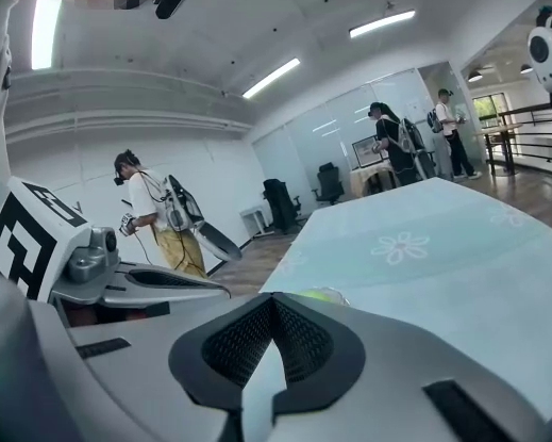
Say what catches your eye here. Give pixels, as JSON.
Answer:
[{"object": "vegetable", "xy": [314, 293]}]

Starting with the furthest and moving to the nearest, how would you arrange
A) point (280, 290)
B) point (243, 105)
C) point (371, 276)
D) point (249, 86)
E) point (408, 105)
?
point (243, 105) > point (249, 86) > point (408, 105) > point (280, 290) > point (371, 276)

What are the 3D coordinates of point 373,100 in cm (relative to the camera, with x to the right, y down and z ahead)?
(204.4, -247.8, 253.8)

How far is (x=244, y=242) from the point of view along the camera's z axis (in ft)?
11.32

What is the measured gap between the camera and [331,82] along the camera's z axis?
2.72m

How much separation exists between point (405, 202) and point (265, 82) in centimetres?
300.6

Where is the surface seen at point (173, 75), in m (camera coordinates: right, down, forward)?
(-1.908, -2.662, 2.020)

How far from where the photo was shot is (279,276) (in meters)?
0.50

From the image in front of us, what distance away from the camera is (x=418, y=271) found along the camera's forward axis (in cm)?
26.4

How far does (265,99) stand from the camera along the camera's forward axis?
3.45m

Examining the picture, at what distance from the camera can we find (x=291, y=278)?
457mm

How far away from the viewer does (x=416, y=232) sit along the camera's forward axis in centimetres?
37.3

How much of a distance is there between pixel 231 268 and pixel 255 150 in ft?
10.21

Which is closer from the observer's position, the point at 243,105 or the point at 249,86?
the point at 249,86

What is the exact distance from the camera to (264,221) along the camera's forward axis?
3.54 m

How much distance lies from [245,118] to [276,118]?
943mm

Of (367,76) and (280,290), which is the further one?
(367,76)

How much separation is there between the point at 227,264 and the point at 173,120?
2692 mm
